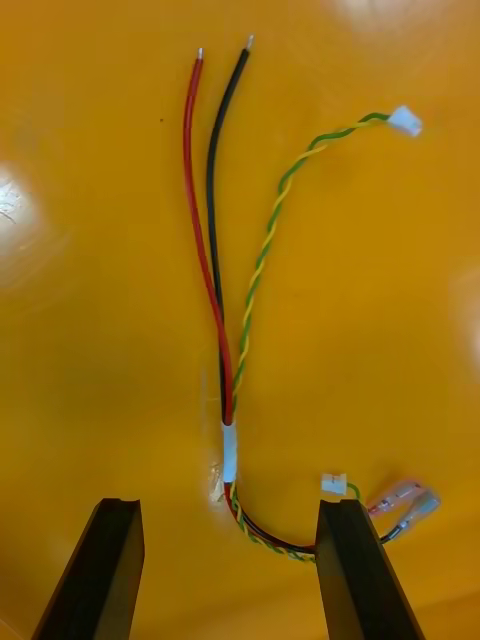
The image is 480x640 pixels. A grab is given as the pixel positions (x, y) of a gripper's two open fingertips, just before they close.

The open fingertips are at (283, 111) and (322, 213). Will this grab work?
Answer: No

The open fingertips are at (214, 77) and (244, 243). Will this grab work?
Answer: No

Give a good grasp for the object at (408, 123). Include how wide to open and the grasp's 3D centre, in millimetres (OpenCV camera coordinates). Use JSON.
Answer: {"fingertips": [[337, 15], [373, 229]], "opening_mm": 48, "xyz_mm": [30, -45, 93]}

